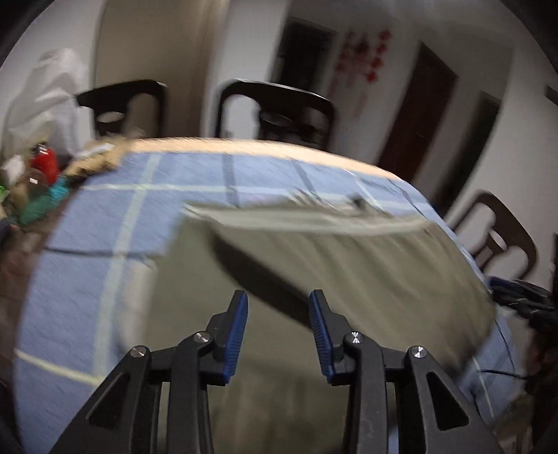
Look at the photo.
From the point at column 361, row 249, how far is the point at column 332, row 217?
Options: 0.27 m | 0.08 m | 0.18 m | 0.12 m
0.08 m
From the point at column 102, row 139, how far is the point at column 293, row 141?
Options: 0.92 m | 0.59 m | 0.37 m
0.59 m
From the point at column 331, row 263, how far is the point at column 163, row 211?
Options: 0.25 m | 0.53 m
0.25 m
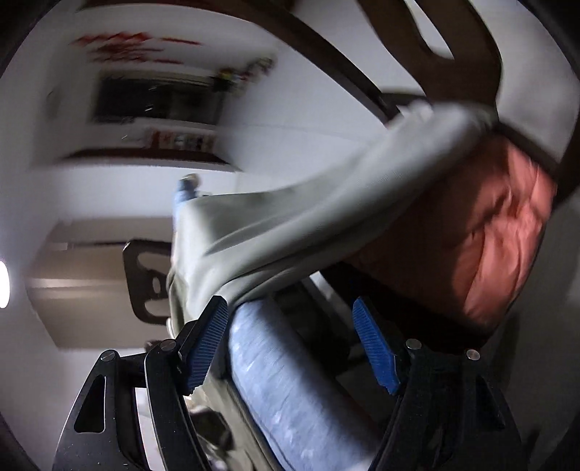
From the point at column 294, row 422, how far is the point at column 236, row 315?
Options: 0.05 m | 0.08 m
0.08 m
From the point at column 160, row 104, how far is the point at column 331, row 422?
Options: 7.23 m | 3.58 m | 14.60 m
3.58 m
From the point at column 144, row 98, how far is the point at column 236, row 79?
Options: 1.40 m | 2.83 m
1.40 m
